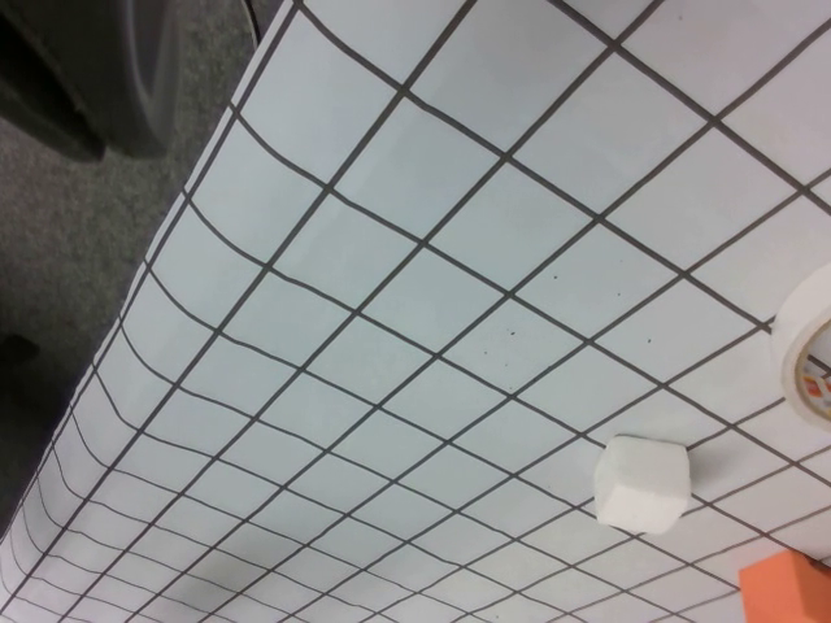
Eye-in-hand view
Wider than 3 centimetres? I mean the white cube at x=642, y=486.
yes
